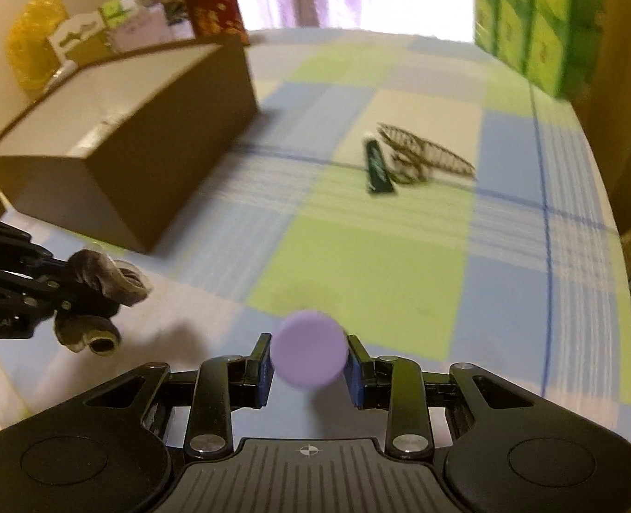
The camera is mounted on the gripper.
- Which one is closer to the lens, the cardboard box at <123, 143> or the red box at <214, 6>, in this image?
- the cardboard box
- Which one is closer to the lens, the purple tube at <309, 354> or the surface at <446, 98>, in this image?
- the purple tube at <309, 354>
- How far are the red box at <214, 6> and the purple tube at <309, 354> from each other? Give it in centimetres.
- 67.6 cm
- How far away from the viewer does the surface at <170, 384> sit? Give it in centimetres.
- 8.2 cm
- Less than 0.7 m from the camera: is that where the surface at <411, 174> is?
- yes
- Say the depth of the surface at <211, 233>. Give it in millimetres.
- 306 mm
